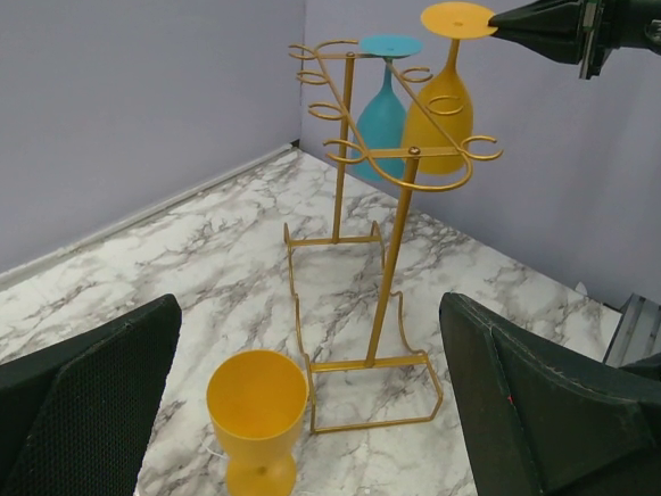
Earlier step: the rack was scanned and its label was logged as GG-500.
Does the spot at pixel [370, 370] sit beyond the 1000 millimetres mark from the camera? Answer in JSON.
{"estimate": false}
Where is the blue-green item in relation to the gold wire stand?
It is hanging upside down from the top of the gold wire stand.
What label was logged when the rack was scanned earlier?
The rack's label was logged as GG-500.
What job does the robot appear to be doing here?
Hanging glasses on a rack
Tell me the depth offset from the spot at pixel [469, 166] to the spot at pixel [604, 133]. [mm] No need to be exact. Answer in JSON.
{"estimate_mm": 303}
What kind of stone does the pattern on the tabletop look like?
Marble
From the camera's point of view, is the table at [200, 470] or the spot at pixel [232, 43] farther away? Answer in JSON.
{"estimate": "spot at pixel [232, 43]"}
